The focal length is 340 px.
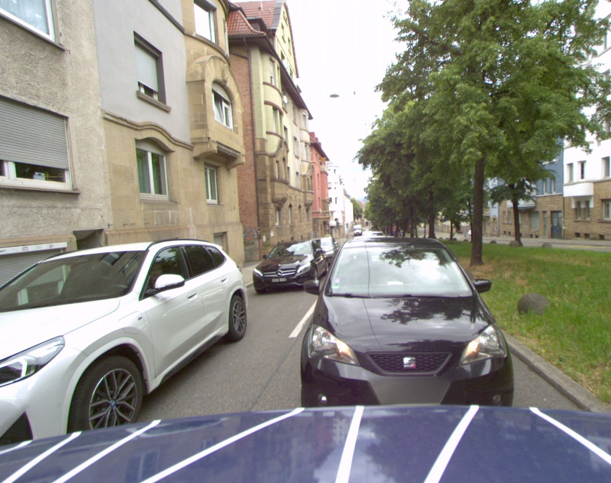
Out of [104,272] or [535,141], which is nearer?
[104,272]

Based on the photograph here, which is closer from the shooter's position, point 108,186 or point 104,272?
point 104,272

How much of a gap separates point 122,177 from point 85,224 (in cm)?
187

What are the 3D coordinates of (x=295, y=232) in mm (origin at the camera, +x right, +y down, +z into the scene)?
(-642, -795, 30238)

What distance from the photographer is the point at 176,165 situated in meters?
12.7

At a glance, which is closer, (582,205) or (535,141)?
(535,141)

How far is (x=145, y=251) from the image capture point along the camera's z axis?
10.8 meters

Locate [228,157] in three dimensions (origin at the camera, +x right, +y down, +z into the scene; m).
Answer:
(-3.25, -3.75, 15.78)

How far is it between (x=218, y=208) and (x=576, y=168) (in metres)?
27.8

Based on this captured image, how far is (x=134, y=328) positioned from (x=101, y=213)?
281 inches

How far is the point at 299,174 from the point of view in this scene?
34108 millimetres

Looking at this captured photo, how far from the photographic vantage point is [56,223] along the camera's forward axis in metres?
8.18

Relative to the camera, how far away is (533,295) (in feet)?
19.7

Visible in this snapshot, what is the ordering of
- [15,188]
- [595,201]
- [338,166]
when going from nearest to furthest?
[15,188]
[595,201]
[338,166]

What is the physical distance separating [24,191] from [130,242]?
2.85 metres

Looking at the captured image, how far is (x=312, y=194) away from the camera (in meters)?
36.7

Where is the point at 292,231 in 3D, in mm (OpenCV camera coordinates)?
(-871, -831, 29268)

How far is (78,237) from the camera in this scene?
8.87m

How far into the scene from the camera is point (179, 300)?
4.15 m

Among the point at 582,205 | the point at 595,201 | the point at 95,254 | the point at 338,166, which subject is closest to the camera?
the point at 95,254

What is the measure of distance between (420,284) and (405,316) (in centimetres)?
140

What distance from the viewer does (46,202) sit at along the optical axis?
26.3 feet

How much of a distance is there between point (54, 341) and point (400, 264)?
2.97 meters
